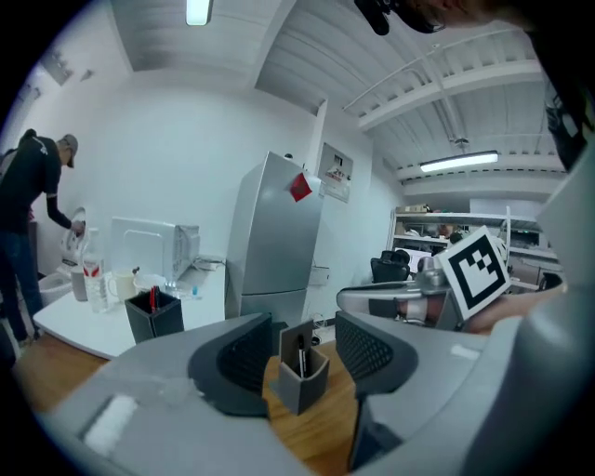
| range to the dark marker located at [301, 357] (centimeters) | 20.7 |
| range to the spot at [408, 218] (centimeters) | 218.9 |
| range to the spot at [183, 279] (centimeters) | 53.2 |
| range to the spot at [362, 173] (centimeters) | 160.8 |
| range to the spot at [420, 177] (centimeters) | 232.3 |
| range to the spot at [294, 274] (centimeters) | 92.1 |
